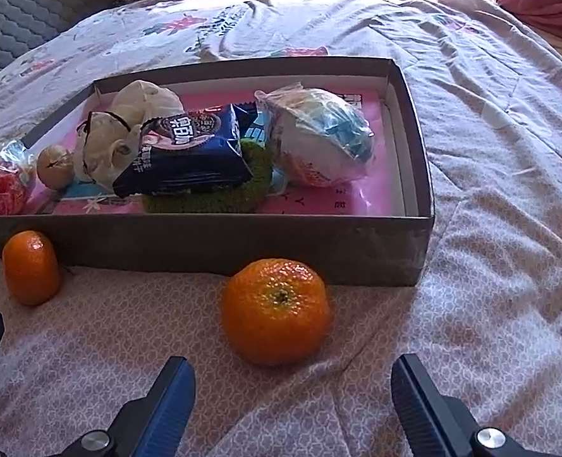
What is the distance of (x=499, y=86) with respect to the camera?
1.074ft

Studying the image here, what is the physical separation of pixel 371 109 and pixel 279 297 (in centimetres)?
20.7

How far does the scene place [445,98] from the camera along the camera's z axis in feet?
1.021

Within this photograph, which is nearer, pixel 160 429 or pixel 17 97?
pixel 160 429

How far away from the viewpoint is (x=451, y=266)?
168 mm

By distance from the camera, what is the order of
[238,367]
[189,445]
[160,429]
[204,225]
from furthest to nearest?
[204,225] > [238,367] > [189,445] > [160,429]

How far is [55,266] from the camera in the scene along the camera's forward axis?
0.174 meters

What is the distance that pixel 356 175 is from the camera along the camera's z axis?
7.29 inches

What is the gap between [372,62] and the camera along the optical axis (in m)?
0.313

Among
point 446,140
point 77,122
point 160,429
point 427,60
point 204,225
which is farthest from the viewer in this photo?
point 427,60

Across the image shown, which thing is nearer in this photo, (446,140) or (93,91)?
(446,140)

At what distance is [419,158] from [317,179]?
5.4 centimetres

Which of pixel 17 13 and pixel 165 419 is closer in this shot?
pixel 165 419

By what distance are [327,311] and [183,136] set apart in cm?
11.2

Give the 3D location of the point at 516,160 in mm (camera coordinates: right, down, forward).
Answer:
(159, -49, 227)

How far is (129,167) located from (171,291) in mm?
62

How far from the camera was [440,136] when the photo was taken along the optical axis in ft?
0.863

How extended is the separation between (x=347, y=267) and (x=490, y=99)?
0.250 m

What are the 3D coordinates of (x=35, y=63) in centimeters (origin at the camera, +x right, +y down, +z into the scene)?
(-47.3, -32.9, 59.4)

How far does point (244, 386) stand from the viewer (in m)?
0.134

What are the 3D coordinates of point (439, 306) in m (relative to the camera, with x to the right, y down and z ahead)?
(0.066, 0.032, 0.151)

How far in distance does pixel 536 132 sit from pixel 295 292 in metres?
0.258

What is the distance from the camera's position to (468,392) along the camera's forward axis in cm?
12.0
